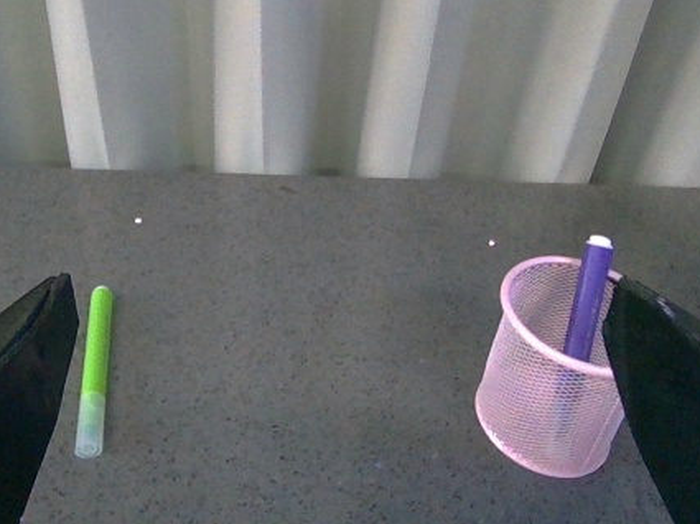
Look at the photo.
can u tell if the pink cup located at <555, 421> is left or right of gripper
Tell me briefly.
=> Right, no doubt.
In the wrist cam, what up/down offset separates the end effector's pointing axis from the pink cup located at <555, 421>? Answer in a sentence.
=> Moving 23.3 cm down aligns it.
how much further forward from the fingertips to the pink cup located at <555, 421>
Tell me briefly.
=> 16.4 cm.
